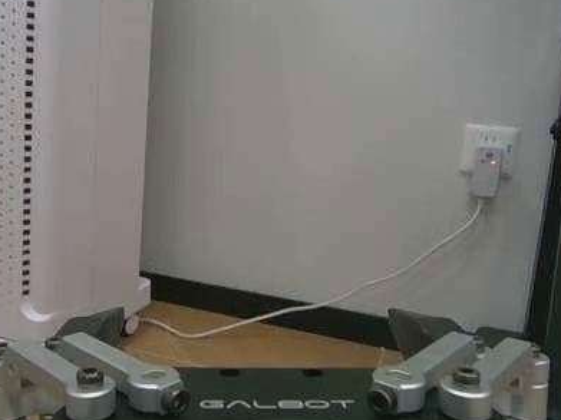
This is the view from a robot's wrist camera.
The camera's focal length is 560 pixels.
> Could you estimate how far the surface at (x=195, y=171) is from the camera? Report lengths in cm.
The depth is 114.4 centimetres.
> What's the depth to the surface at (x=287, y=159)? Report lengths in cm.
Roughly 108.9 centimetres from the viewpoint.
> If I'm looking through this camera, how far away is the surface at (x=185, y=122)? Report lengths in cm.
Estimated at 113.3 centimetres.
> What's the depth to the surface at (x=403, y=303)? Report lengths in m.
The camera is 1.071 metres from the surface at (x=403, y=303).
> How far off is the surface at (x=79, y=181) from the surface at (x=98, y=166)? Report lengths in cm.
~5.0 centimetres
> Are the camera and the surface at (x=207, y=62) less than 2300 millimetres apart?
yes
